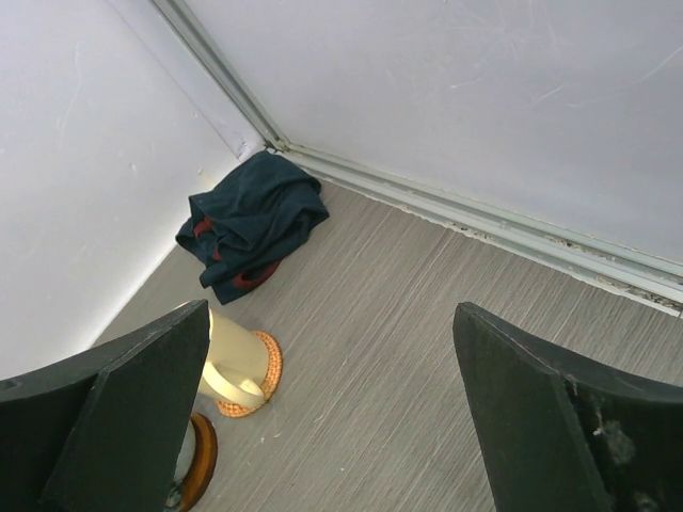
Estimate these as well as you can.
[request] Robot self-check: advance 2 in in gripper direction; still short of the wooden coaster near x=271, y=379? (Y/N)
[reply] Y
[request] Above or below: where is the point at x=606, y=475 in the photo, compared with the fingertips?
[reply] below
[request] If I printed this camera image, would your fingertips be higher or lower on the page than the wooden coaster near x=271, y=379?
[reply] higher
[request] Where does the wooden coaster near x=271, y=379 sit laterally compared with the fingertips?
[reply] left 3 in
